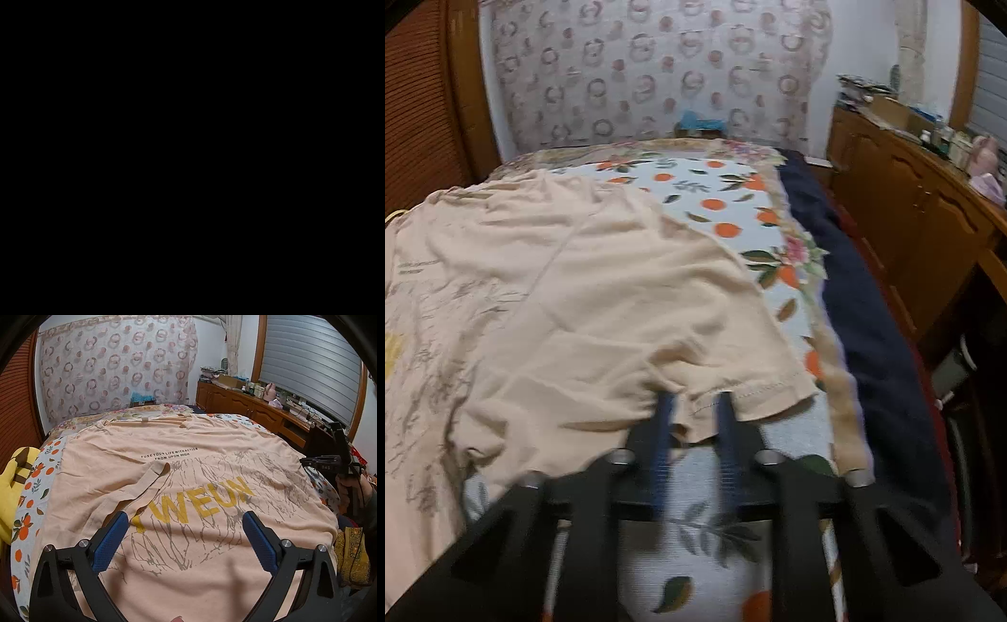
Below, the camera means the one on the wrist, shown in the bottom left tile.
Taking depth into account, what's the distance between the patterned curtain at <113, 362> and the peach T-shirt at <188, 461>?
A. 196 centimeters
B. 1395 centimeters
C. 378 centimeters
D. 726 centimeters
A
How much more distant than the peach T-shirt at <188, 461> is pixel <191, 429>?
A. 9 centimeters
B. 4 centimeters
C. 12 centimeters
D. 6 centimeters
A
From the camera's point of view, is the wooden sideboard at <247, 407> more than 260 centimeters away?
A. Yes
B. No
B
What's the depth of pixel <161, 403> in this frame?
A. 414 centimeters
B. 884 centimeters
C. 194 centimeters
C
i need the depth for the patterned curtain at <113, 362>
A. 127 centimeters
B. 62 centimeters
A
